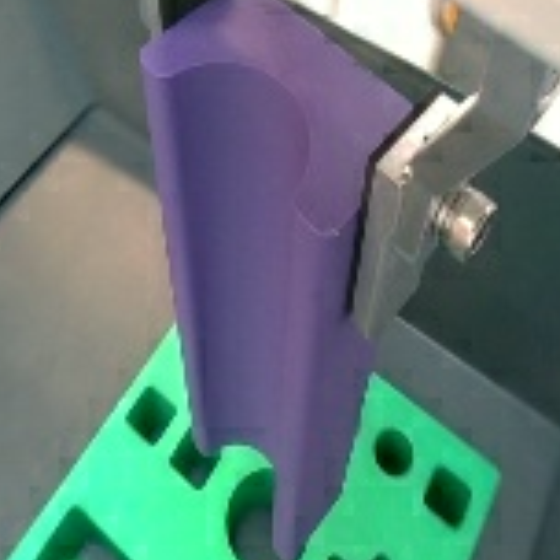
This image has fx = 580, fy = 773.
> Is the spot at pixel x=373, y=495 more distant from the camera than 80cm?
No
> Measure how far the spot at pixel x=550, y=281 and the spot at pixel x=23, y=322 are from each other. Answer in centimeters. Round it. Reply in plain English.
They're about 40cm apart.
> If I drew a straight line from the spot at pixel x=292, y=429 to the spot at pixel x=219, y=35, how long would it be, in centimeters? Round it. Reply in plain English.
Around 8cm, point to point.
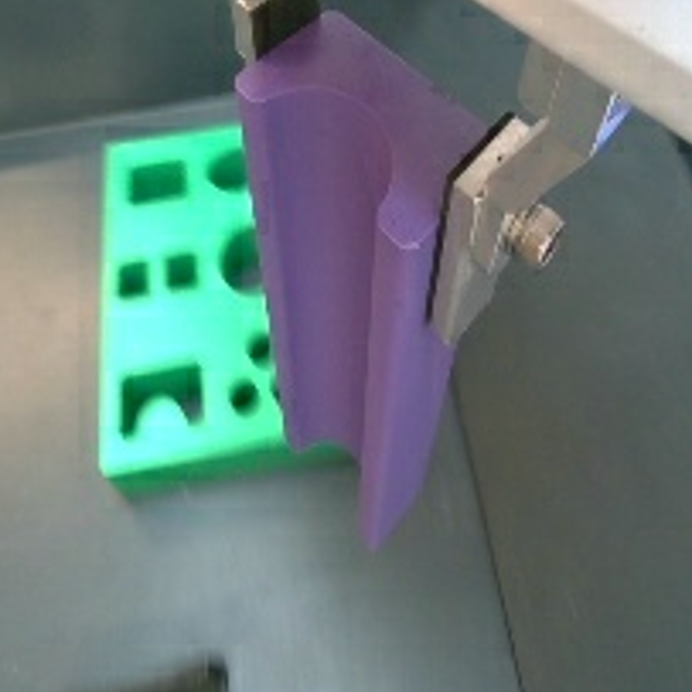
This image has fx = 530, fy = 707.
> Is the spot at pixel x=247, y=42 more distant from the camera than 7cm?
Yes
> Measure how far the spot at pixel x=247, y=42 and the spot at pixel x=8, y=5 are from each other. Answer in centimeters. Round it. Reply in plain English.
They're about 45cm apart.
> If I drew a straight line from the spot at pixel x=625, y=332 to the spot at pixel x=284, y=577, how long would it be, in centimeters? Round it. Reply in plain English.
Around 28cm, point to point.
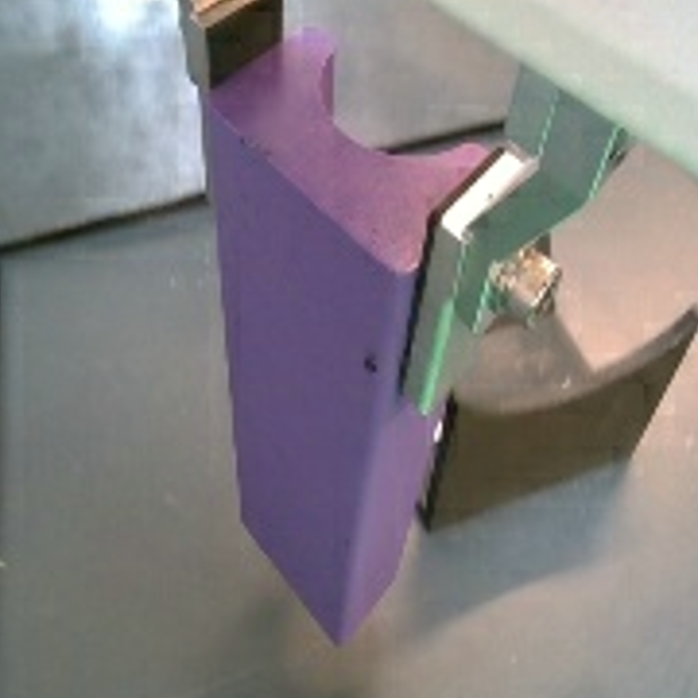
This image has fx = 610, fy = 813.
> Is the spot at pixel x=676, y=525 more distant from the camera than 49cm?
No
> Measure how far the spot at pixel x=335, y=176 and the spot at pixel x=467, y=459 are from each other. Answer in centimeters. Round it. Reply in plain English.
They're about 17cm apart.
> If I drew a straight line from the spot at pixel x=253, y=63 to the spot at pixel x=432, y=253, how long would it be, in centimeters? Round it. Reply in plain English.
Around 6cm, point to point.
